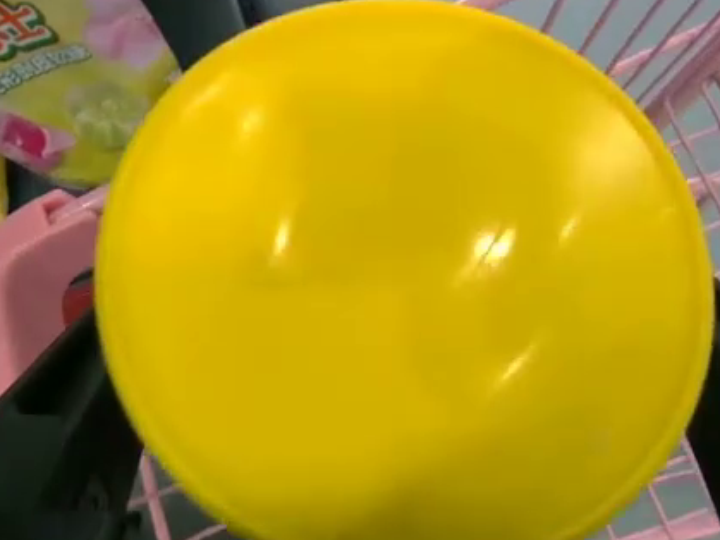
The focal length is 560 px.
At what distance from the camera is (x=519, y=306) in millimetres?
61

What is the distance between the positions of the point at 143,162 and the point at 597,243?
0.052 meters

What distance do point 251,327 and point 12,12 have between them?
0.974 feet

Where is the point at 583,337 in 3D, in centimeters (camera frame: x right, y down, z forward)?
(2.4, 0.7, 6.0)

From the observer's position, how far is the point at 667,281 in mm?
61

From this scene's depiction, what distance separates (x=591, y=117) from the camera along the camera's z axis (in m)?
0.066

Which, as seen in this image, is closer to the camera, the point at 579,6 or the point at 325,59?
the point at 325,59

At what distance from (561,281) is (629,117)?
0.023 m

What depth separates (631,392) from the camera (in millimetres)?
59

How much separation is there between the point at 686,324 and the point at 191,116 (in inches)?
2.36

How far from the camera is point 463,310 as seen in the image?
0.200 ft

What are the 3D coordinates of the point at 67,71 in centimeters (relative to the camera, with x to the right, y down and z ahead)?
(-15.8, -10.7, 30.6)

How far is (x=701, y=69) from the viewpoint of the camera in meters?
0.317

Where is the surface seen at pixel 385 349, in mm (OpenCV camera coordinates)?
(3, 9, 60)

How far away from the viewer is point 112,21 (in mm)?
286

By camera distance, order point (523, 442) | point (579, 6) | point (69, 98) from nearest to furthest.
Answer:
point (523, 442), point (69, 98), point (579, 6)

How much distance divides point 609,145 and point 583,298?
0.061ft

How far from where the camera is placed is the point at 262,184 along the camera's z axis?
0.064m

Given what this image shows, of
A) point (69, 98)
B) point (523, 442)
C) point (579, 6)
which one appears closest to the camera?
point (523, 442)

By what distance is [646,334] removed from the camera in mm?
60

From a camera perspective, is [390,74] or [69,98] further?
[69,98]
